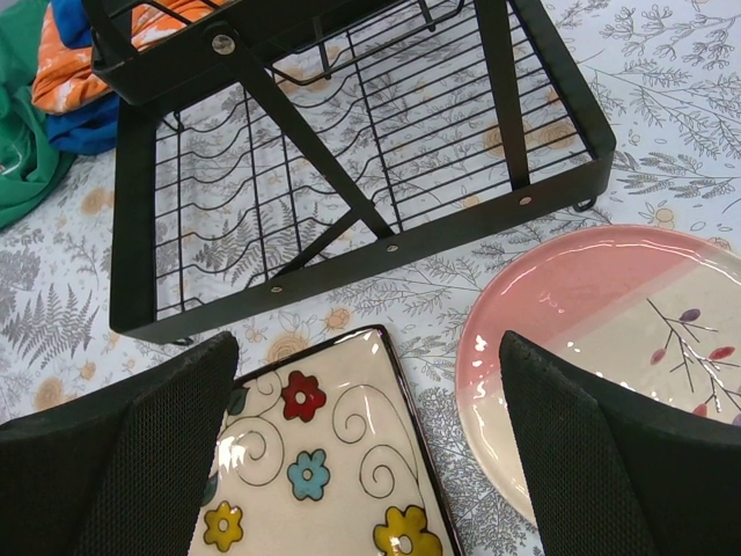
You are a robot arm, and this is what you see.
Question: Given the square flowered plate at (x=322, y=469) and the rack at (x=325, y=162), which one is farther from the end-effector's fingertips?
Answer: square flowered plate

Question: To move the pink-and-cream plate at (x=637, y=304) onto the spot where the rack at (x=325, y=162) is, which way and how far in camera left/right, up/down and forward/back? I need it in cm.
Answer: left 19.9; up 7.6; back 6.0

